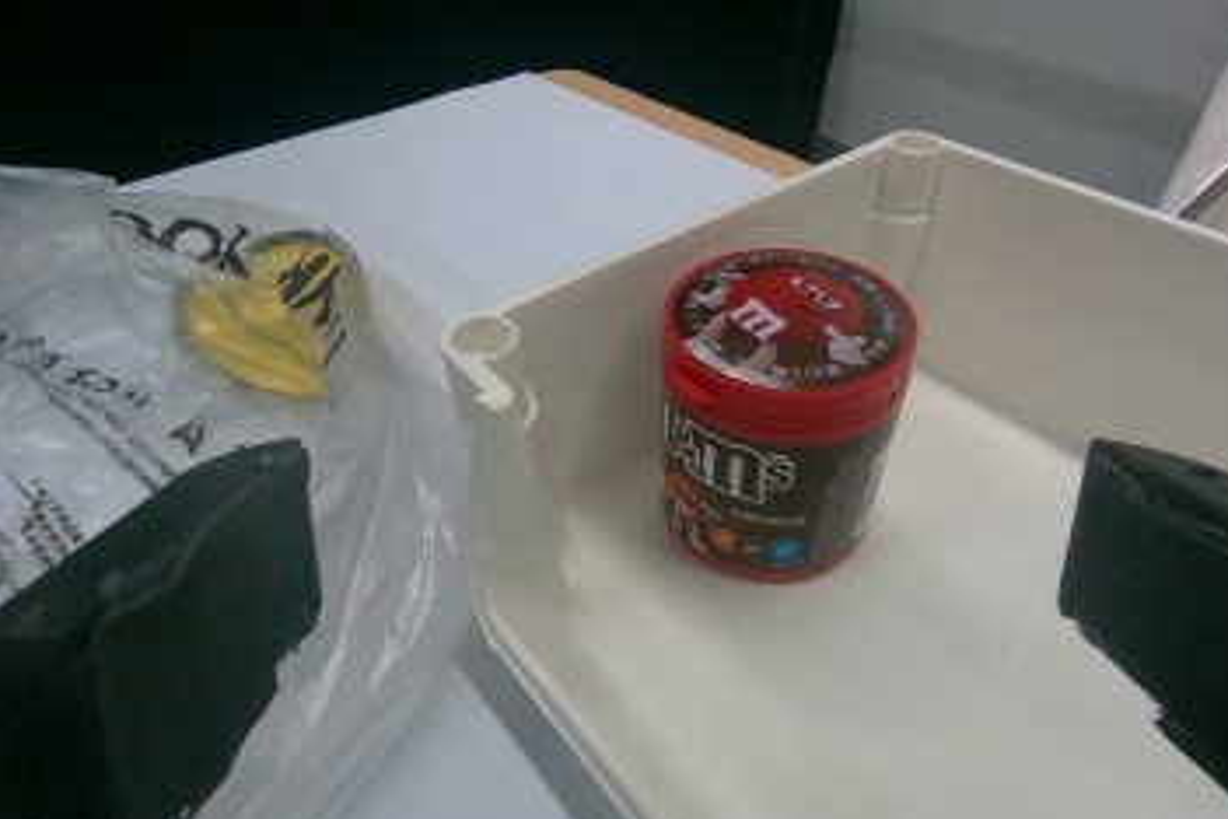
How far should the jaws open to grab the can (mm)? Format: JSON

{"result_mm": 58}

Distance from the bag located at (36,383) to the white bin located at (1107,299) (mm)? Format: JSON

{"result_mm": 359}

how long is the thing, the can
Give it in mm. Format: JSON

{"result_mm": 92}

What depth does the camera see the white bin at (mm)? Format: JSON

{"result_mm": 232}

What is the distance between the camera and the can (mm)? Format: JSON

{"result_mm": 175}

